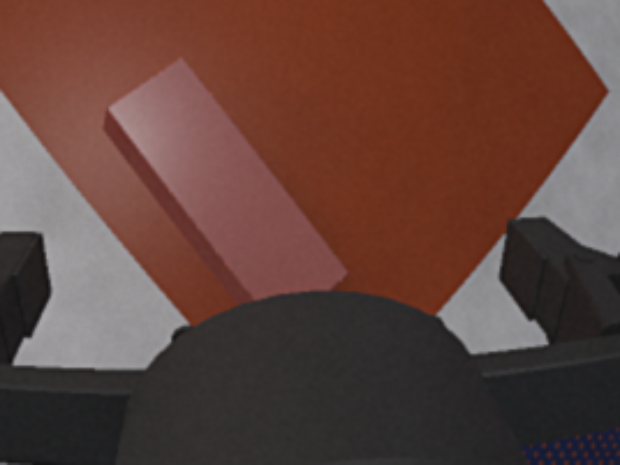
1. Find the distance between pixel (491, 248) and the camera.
Approximately 257 millimeters
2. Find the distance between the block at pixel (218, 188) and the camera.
Approximately 191 millimeters
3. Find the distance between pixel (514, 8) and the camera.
Approximately 280 millimeters
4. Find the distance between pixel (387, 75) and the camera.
Approximately 248 millimeters
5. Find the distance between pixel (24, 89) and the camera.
Approximately 195 millimeters
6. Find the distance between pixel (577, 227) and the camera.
Approximately 277 millimeters
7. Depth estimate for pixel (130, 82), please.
Approximately 209 millimeters
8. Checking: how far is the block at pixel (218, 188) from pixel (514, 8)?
Approximately 182 millimeters
